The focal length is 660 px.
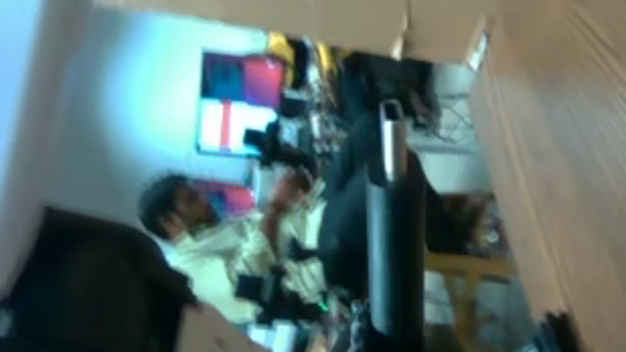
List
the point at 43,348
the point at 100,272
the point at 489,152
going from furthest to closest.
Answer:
1. the point at 489,152
2. the point at 100,272
3. the point at 43,348

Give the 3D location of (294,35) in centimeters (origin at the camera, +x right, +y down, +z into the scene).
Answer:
(-1.9, -16.4, 76.5)

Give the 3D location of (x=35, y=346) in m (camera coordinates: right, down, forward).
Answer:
(-0.111, 0.069, 0.297)

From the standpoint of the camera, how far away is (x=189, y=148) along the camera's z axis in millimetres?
3207

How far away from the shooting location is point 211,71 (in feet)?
8.76

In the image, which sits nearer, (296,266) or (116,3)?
(116,3)

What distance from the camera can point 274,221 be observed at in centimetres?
214.6

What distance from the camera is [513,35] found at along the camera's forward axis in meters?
0.71

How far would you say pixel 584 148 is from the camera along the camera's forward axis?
1.768 ft

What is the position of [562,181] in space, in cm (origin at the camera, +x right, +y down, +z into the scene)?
(22.6, 0.6, 57.3)

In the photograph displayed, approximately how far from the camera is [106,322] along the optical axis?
31.4 centimetres

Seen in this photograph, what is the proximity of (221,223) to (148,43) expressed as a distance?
122.8cm

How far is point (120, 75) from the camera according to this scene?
3.13 m

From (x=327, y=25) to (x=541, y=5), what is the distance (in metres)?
0.25

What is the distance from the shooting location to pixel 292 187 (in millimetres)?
2273

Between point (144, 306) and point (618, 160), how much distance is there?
1.169 ft

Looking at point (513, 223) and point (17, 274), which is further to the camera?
point (513, 223)

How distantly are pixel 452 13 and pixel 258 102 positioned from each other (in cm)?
190.4

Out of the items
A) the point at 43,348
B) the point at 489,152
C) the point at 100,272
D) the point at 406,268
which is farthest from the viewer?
the point at 489,152

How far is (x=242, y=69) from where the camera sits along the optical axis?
2.61m

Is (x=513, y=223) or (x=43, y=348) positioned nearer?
(x=43, y=348)

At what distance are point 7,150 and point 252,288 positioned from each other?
171.7cm

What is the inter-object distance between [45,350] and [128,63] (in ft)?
9.69
